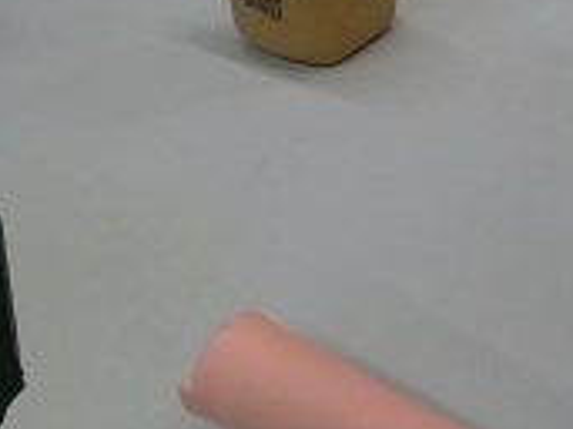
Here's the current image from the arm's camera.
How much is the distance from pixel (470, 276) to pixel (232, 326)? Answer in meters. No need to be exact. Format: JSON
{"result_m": 0.08}
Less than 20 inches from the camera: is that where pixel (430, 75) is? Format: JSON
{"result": true}
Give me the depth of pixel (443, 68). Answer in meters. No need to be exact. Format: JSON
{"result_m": 0.33}
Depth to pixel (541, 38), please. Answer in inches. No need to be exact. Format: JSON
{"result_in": 13}
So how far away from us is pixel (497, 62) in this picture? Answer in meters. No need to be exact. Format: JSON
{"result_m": 0.32}
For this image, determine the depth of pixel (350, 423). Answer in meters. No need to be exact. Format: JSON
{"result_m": 0.17}
